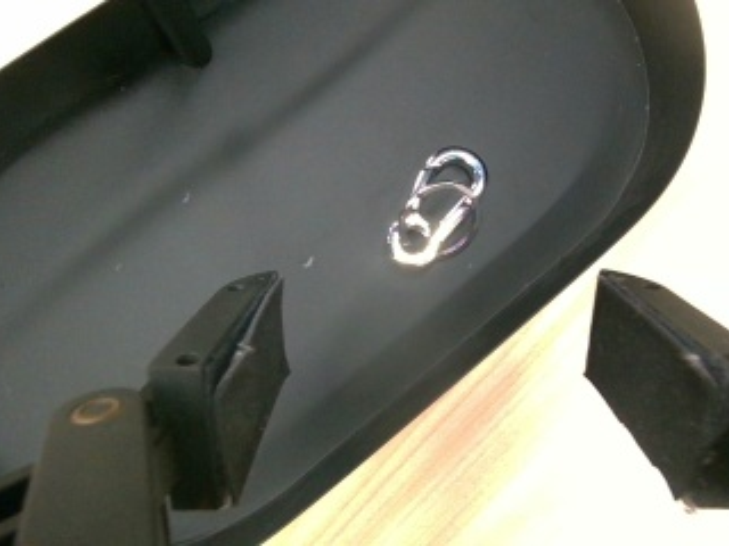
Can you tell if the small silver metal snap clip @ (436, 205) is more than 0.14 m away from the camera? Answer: Yep.
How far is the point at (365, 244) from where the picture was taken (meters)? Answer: 0.179
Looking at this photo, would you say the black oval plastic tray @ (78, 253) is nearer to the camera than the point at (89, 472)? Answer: Nope.
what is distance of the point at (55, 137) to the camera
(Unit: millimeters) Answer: 178
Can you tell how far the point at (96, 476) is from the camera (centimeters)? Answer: 5.7
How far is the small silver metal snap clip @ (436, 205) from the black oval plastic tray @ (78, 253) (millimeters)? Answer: 126
